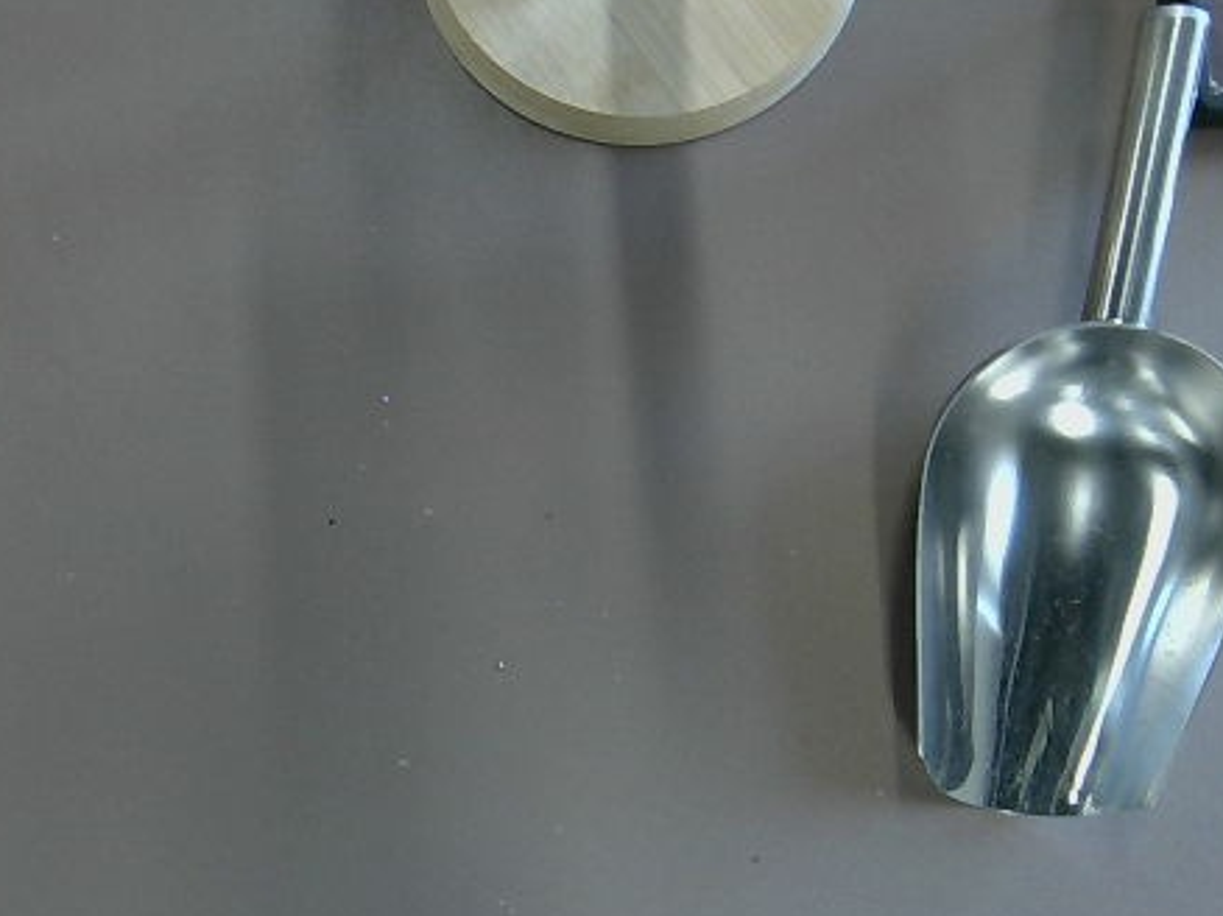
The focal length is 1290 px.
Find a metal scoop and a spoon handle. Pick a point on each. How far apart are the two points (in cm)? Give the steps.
Metal scoop: pixel (1098, 487), depth ≈ 38.1 cm
Spoon handle: pixel (1171, 34), depth ≈ 36.8 cm
Difference across the image ≈ 13.0 cm
Depth difference = 38.1 - 36.8 = 1.3 cm
Straight-line distance = sqrt(difference across the image^2 + depth difference^2) = sqrt(13.0^2 + 1.3^2) = 13.1 cm
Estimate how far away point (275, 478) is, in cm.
41.9
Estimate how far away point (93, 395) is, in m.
0.425
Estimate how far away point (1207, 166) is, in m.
0.420
